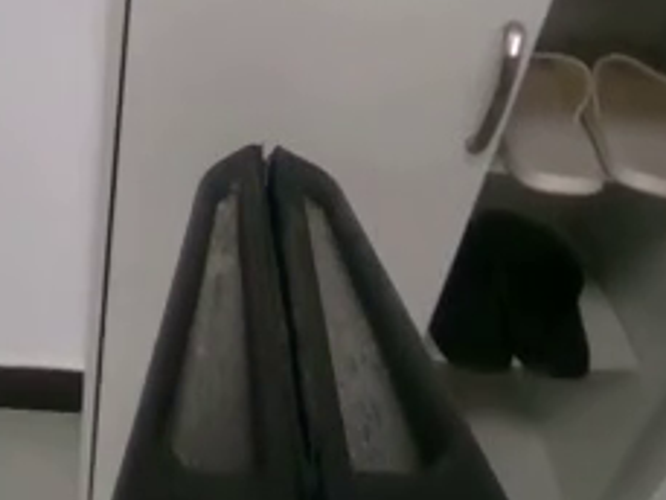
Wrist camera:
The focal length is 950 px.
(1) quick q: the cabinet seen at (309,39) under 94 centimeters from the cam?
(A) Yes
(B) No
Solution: (A) Yes
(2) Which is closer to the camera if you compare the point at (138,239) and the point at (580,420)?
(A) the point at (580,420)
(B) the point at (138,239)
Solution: (B) the point at (138,239)
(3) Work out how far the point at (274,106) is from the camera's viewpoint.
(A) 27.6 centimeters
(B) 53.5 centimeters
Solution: (B) 53.5 centimeters
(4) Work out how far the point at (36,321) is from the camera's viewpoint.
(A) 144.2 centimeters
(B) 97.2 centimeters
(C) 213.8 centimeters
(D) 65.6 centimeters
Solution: (B) 97.2 centimeters
